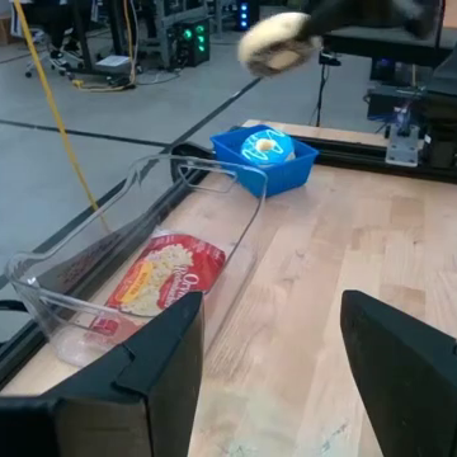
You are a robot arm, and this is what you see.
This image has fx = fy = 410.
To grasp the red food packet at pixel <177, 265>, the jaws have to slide left.
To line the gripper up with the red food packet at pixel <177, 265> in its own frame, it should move 7.3 cm left and 13.4 cm down.
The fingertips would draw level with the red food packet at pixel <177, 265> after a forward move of 31.8 cm.
